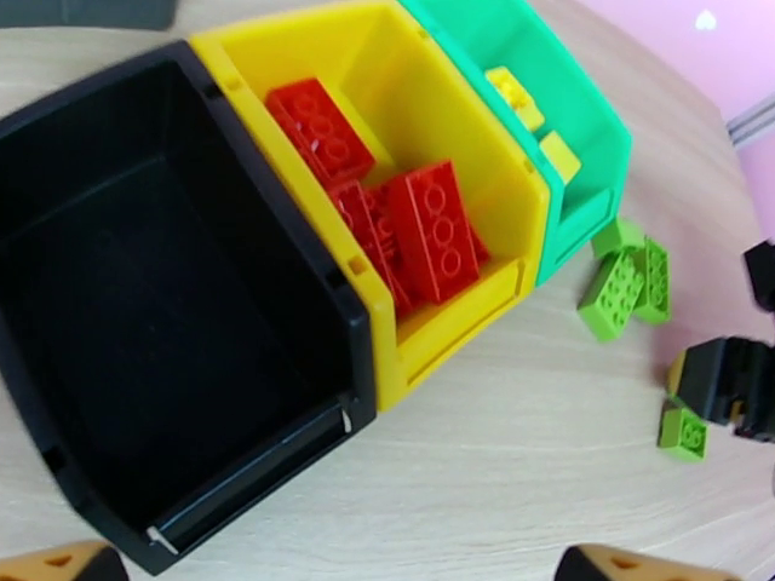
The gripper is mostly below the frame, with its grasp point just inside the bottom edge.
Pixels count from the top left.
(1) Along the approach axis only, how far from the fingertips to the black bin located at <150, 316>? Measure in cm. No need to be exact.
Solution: 15 cm
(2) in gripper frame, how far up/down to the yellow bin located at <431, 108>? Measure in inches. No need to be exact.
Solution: 3 in up
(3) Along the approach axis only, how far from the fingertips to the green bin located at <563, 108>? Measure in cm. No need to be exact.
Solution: 28 cm
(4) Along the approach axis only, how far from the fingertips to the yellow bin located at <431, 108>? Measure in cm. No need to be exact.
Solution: 22 cm
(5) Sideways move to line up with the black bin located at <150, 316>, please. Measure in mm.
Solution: 89 mm to the left
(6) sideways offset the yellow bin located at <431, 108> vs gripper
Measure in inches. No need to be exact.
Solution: 2 in to the right
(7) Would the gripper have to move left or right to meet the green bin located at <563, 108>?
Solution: Right
